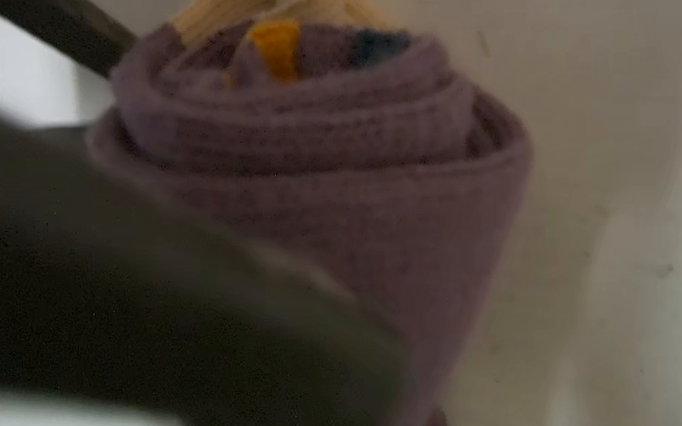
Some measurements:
- Need depth of the point at [581, 32] from the camera. Report lengths in m. No need to be exact. Digits only.
= 0.08
- Which is closest to the camera between the point at [628, 72] and the point at [551, 316]?
= point at [628, 72]
- distance camera the point at [554, 68]
Report lengths in m. No need to be exact. Digits only.
= 0.08
- the camera and the point at [588, 220] less than 0.07 meters apart? Answer yes or no.
= No.
- What is the distance between the camera and the point at [635, 202]? Report lengths in m. No need to be exact. Digits only.
= 0.08
- Give me the range from the camera to the point at [598, 17]. Report lengths in m. No need to be exact. Digits only.
= 0.07
